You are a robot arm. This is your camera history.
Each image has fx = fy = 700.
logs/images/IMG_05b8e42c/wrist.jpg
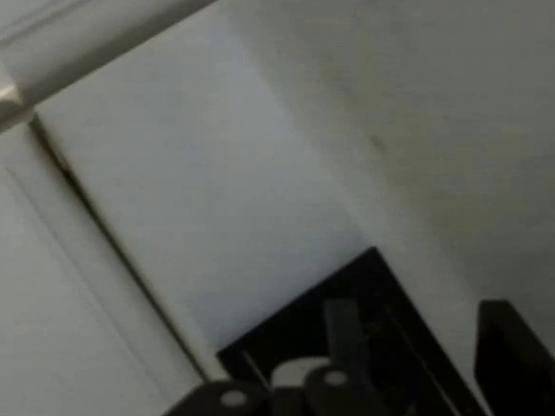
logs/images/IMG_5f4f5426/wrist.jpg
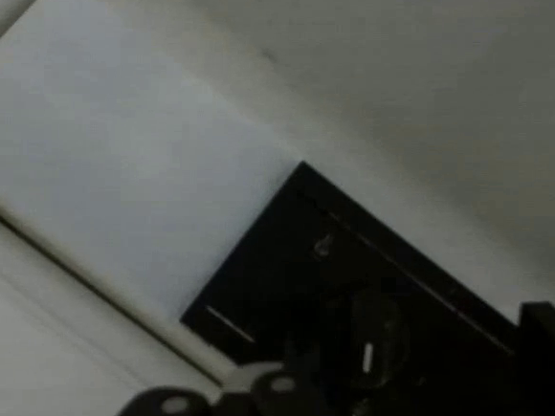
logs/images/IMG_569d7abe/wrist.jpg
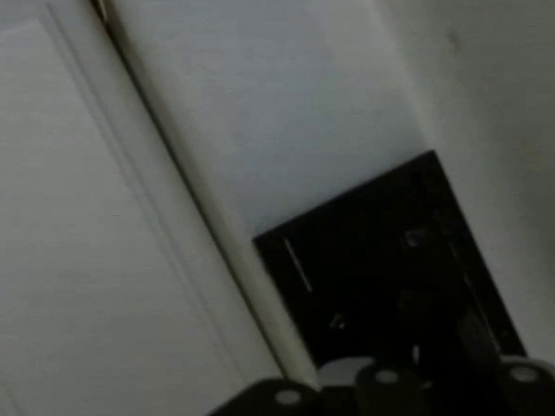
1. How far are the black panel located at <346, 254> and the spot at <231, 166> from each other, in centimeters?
3.5cm
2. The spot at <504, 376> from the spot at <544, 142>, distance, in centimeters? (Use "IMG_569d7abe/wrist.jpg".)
6.3cm
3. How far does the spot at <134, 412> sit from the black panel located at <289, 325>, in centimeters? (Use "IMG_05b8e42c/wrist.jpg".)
4.6cm
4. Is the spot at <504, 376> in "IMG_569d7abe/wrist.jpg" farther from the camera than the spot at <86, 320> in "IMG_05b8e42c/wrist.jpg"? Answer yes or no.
no
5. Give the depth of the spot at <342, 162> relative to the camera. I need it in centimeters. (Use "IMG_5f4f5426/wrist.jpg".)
17.8cm
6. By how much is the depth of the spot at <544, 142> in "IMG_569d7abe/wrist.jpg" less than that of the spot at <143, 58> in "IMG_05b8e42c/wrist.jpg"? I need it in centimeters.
2.7cm
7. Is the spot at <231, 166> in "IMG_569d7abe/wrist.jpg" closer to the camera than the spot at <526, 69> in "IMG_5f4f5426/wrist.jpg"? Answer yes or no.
no
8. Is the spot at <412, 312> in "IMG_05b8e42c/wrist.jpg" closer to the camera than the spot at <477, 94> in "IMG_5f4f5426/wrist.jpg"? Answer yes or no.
no
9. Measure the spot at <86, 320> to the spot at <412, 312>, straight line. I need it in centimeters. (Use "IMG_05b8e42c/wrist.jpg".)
8.5cm
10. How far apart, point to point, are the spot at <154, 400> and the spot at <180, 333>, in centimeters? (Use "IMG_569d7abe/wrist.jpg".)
1.7cm
